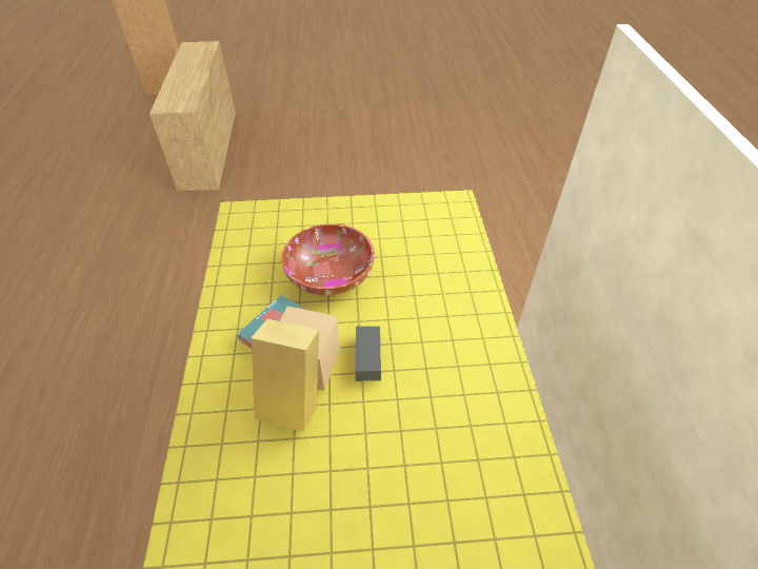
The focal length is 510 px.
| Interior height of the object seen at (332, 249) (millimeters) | 46 |
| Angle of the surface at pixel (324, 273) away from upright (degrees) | 90 |
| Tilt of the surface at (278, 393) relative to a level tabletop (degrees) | 70 |
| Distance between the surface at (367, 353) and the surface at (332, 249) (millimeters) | 256 |
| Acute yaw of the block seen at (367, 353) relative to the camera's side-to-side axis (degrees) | 89 |
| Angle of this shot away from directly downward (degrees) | 42 |
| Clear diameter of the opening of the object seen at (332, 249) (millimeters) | 152 |
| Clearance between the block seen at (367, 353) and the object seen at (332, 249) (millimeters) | 71 |
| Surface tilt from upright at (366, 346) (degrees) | 90 |
